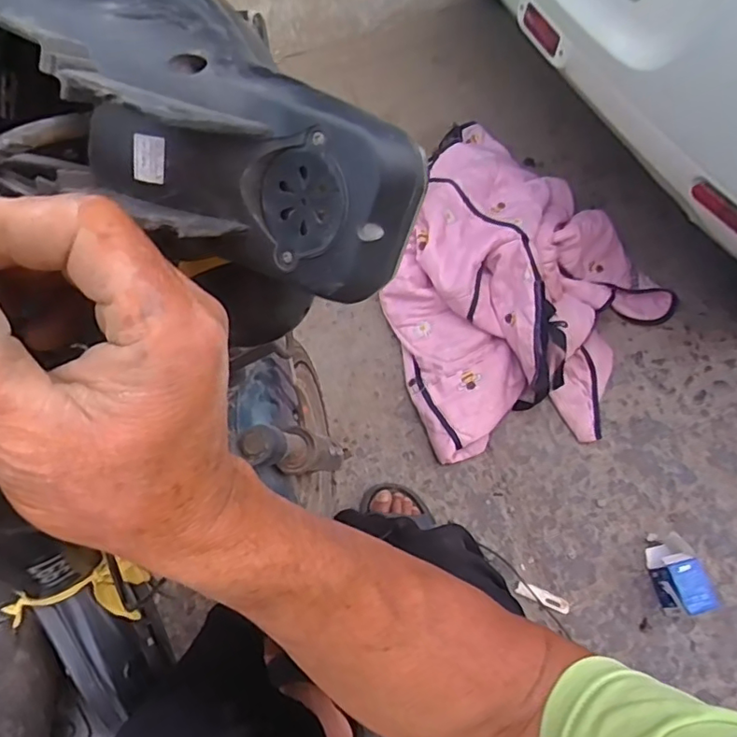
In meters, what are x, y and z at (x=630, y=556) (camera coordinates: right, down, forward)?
(0.429, 0.307, 0.911)

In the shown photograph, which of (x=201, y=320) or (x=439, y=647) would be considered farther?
(x=439, y=647)

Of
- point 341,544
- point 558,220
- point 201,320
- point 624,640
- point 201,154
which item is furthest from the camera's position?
point 558,220

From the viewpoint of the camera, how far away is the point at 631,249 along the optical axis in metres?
1.196

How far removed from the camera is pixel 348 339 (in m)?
1.048

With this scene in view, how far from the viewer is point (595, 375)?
0.989 meters

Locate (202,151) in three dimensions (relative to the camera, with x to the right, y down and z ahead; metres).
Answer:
(-0.058, -0.075, 0.193)

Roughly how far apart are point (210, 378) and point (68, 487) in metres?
0.050

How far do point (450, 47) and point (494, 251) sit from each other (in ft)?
2.557

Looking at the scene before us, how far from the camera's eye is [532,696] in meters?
0.288

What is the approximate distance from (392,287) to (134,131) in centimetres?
81.4

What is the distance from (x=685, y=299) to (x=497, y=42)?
73.4 cm

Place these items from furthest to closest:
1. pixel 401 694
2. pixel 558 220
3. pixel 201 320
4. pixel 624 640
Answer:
pixel 558 220
pixel 624 640
pixel 401 694
pixel 201 320

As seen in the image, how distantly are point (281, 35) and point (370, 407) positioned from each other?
94.5 cm

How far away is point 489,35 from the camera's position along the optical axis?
131.2cm

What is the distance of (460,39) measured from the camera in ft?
4.533

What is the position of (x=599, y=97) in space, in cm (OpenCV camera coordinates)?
(37.8, -44.3, 91.0)

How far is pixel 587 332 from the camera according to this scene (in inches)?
37.79

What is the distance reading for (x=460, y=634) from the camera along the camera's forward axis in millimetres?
281

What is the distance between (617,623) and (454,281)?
1.959 ft

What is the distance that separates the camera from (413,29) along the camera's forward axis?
132.0cm

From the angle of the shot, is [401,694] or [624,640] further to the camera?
[624,640]

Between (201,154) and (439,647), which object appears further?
(439,647)
